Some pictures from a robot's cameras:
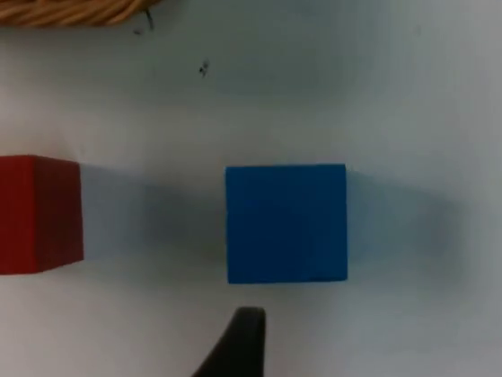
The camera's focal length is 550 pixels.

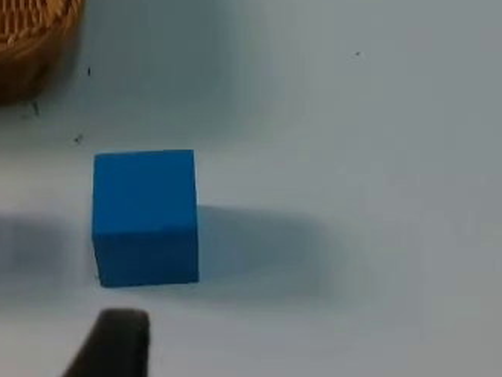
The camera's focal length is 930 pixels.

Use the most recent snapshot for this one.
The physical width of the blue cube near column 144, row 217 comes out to 1.9in.
